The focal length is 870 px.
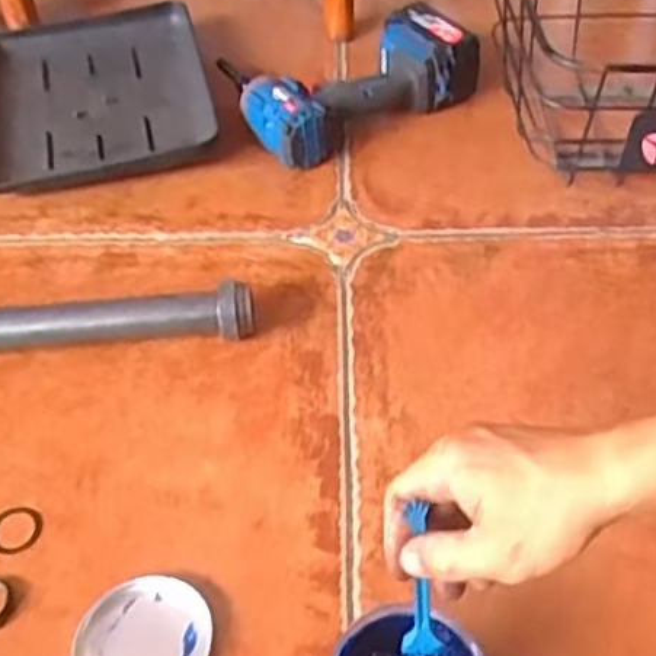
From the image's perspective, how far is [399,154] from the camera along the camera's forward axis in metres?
0.888

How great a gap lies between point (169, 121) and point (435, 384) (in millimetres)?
401

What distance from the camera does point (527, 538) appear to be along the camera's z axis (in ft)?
1.251

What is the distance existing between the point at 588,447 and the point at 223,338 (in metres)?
0.396

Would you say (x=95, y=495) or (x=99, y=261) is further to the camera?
(x=99, y=261)

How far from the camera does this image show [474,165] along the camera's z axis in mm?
872

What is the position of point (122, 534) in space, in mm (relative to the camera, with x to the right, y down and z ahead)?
(-141, 142, 617)

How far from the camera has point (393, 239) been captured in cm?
80.8

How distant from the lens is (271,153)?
0.862m

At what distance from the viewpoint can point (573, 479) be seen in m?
0.377

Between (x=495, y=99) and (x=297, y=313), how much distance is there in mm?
355

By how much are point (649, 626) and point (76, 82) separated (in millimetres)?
756

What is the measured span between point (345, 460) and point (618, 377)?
0.766ft

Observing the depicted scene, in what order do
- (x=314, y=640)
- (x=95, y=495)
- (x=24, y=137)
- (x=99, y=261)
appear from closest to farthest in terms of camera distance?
1. (x=314, y=640)
2. (x=95, y=495)
3. (x=99, y=261)
4. (x=24, y=137)

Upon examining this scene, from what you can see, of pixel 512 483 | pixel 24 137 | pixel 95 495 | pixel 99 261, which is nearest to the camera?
pixel 512 483

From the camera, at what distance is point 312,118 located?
829 millimetres

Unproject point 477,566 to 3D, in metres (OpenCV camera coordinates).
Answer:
(0.068, 0.108, 0.394)

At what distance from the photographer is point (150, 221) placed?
82.5 cm

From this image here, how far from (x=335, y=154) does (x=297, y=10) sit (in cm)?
26.6

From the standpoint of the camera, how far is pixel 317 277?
77.7cm

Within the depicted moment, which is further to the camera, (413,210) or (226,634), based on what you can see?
(413,210)

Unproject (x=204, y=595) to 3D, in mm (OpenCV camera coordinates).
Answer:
(-81, 176, 588)

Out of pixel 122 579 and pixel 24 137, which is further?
pixel 24 137
